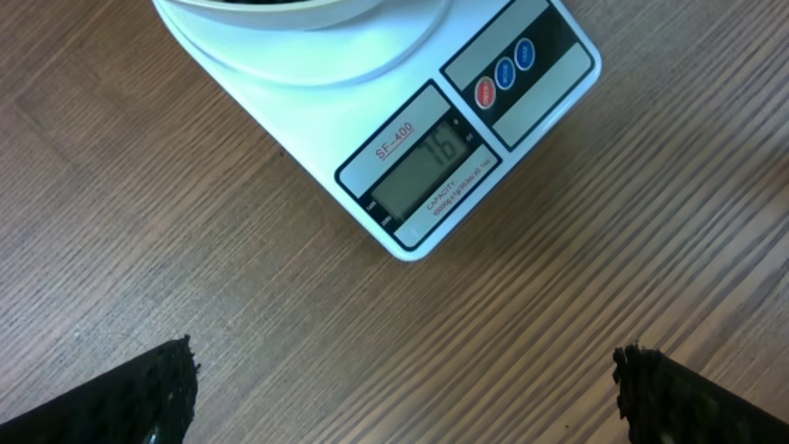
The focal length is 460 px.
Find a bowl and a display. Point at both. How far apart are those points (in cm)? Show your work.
Bowl: at (319, 7), depth: about 13.8 cm
Display: at (440, 151), depth: about 22.8 cm
Difference in the image plane: about 5.2 cm
Depth difference = 22.8 - 13.8 = 9.0 cm
Total distance = sqrt(difference in the image plane^2 + depth difference^2) = sqrt(5.2^2 + 9.0^2) = 10.4 cm
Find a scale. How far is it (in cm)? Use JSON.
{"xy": [409, 99], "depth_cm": 22.1}
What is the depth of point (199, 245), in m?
0.232
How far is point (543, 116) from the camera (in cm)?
23.8
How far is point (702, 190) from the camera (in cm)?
27.0
